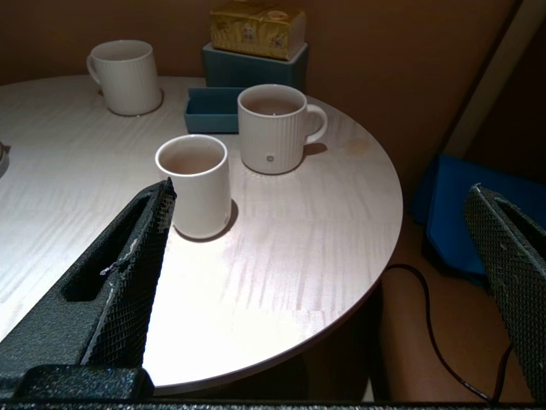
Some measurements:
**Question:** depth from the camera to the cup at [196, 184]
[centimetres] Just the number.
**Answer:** 36.9

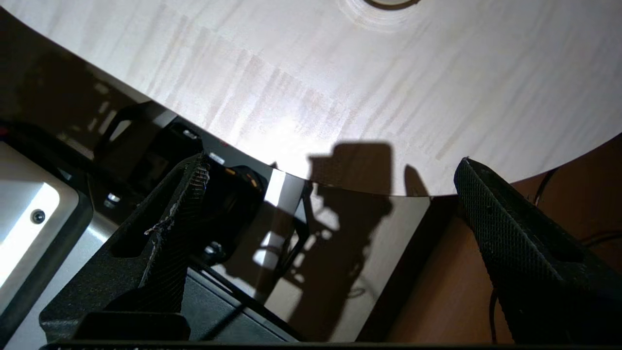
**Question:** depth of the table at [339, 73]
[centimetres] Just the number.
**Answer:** 26.0

